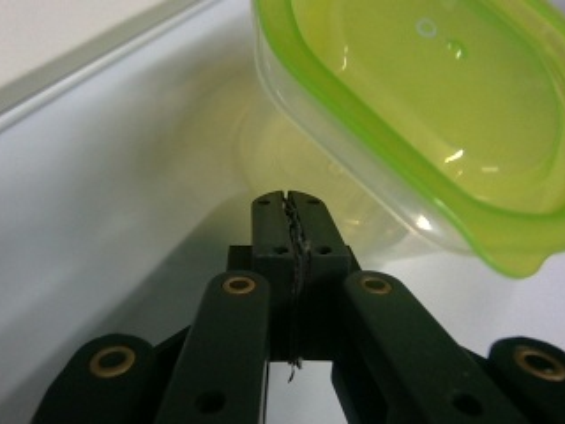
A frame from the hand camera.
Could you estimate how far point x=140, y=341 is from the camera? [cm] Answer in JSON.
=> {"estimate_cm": 5.9}
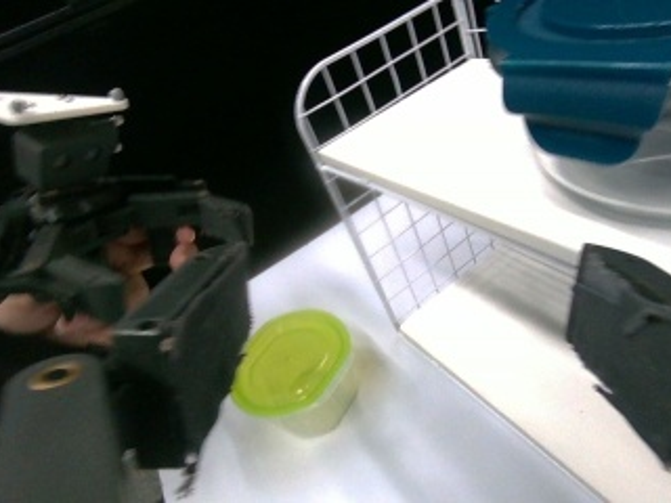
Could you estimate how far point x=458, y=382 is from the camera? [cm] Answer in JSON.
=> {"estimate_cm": 36.0}
